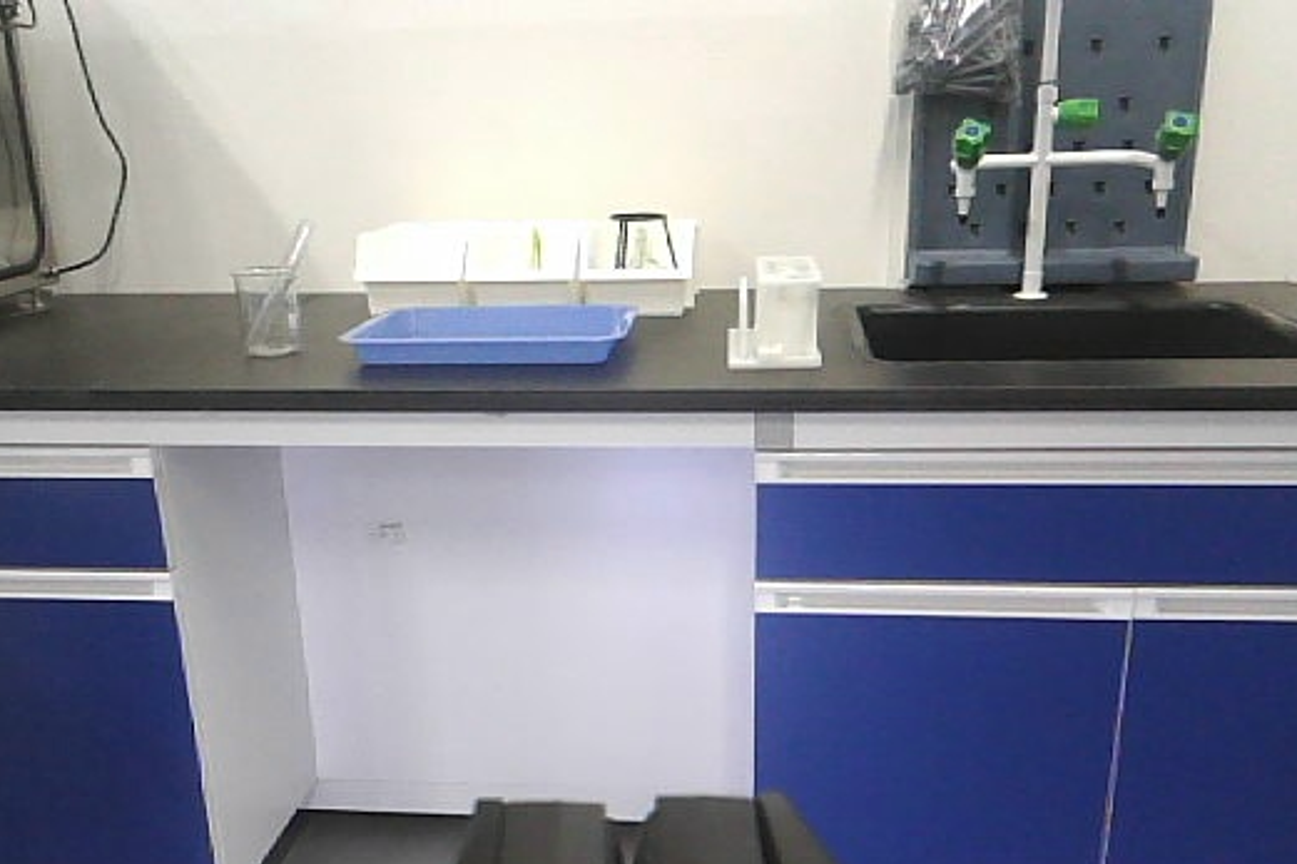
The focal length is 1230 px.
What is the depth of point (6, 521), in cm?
141.9
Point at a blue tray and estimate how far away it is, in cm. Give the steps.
Pixel: (374, 337)
Edges: (342, 336), (628, 332)
Span in pixels = √((628 − 342)² + (336 − 332)²) = 286 px
True span ≈ 33.1 cm
Depth = focal length × true span / span in pixels = 1230 × 33.1 / 286 = 142.4 cm
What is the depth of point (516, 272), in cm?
176.9
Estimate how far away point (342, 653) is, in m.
1.828
